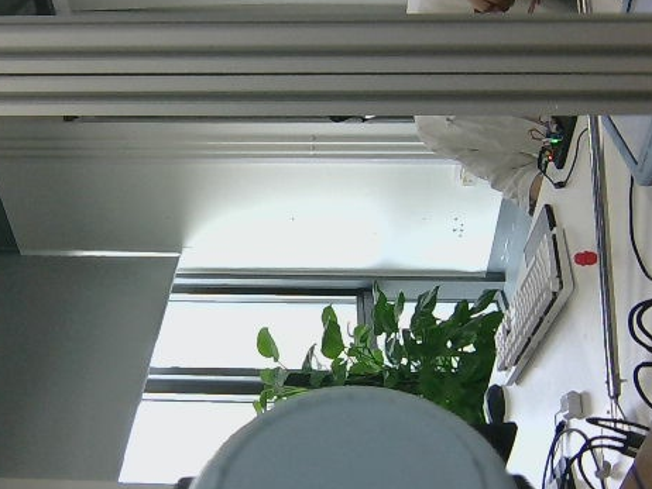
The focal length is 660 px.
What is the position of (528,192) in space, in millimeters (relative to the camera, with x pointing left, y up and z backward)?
(-504, 130, -1663)

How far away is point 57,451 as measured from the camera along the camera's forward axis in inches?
117.36

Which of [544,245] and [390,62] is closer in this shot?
[390,62]

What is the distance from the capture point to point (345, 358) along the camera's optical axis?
3.251 m

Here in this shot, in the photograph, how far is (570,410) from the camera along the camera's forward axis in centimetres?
111.8

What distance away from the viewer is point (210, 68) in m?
0.442

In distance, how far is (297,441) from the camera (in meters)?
0.122

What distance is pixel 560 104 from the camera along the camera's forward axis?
45.7cm

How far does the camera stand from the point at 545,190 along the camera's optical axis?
1.320 meters

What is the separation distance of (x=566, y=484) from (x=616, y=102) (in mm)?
856

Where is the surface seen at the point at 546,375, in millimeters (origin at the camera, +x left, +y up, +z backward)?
(-426, -254, -1278)

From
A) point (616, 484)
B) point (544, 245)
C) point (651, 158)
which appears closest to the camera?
point (651, 158)

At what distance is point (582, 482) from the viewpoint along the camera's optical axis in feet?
3.563

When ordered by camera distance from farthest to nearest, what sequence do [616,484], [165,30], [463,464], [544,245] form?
1. [544,245]
2. [616,484]
3. [165,30]
4. [463,464]

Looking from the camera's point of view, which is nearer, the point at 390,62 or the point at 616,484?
the point at 390,62

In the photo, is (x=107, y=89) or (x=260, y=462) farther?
(x=107, y=89)

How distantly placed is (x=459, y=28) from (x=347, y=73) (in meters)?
0.077

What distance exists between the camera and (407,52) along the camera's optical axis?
43.9 cm

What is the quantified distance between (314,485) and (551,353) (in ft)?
4.062

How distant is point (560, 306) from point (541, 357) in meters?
0.169

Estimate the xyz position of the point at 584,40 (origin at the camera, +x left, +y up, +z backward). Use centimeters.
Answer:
(-16.6, 13.2, -43.3)

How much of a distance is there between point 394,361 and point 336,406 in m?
3.075

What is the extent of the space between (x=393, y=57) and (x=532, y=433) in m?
1.120
